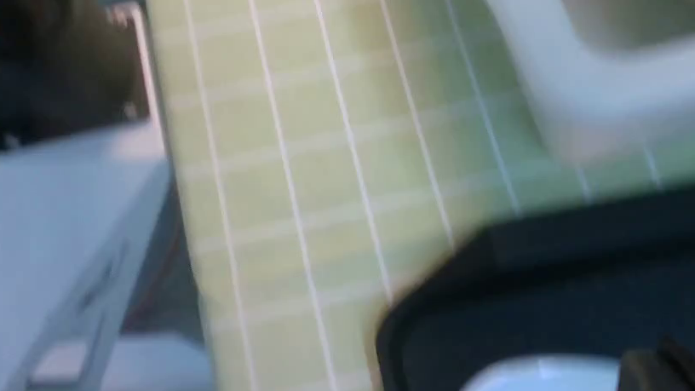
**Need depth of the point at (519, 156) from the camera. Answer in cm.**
Roughly 43.3 centimeters from the viewpoint.

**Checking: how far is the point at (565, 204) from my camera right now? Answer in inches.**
Maybe 16.5 inches.

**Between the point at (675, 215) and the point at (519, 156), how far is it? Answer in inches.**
My estimate is 3.6 inches.

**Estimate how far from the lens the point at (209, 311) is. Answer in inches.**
I'd estimate 16.8 inches.

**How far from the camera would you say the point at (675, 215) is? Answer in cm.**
It's 37.8 centimeters away.

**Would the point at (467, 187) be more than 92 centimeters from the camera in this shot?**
No

